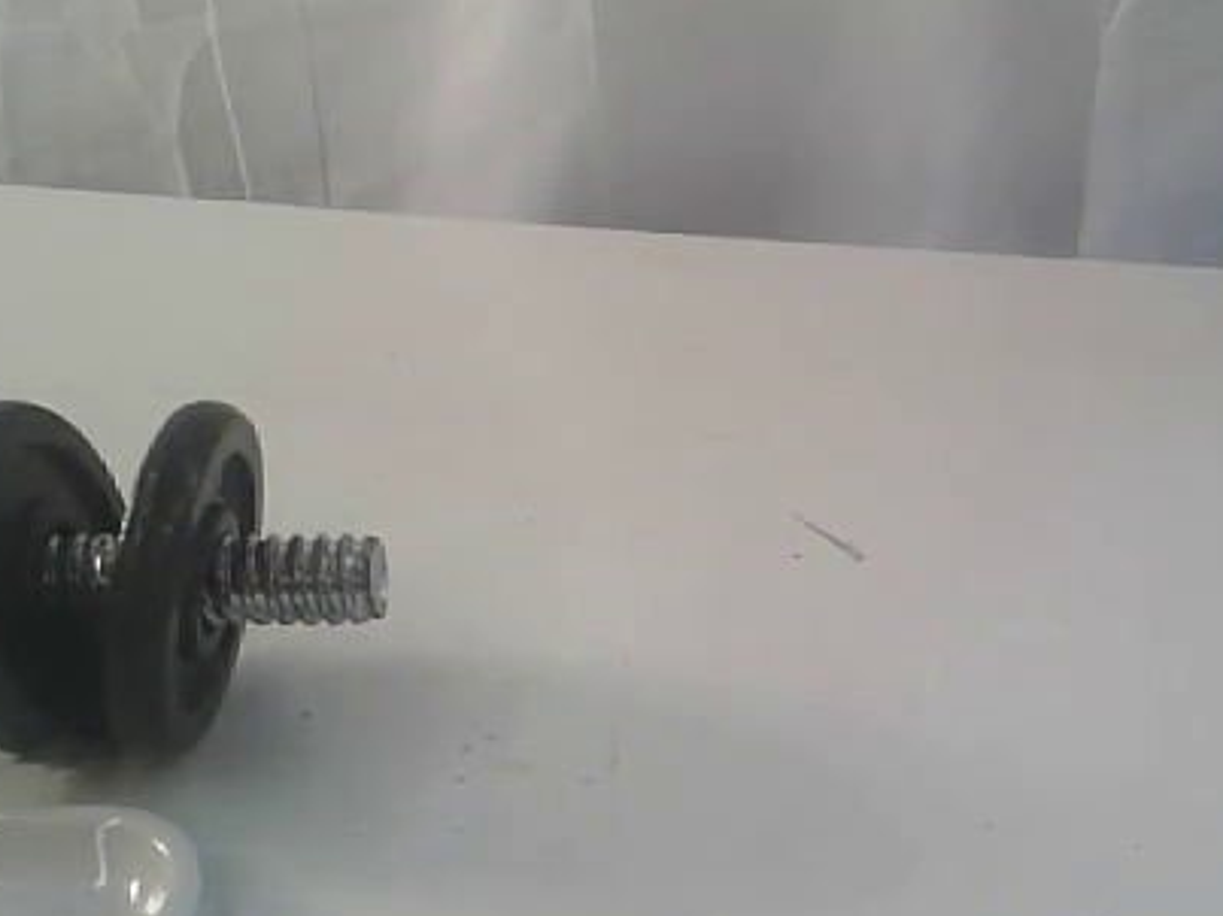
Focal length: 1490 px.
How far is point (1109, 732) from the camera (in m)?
0.40
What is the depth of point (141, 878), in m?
0.36
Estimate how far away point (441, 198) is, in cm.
73.4
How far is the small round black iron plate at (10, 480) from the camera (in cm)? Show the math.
True span ≈ 8.4 cm
Edges: (4, 748), (27, 403)
Span in pixels = sqrt((27 - 4)^2 + (748 - 403)^2) = 346 px
Distance = focal length * true span / span in pixels = 1490 * 8.4 / 346 = 36.2 cm
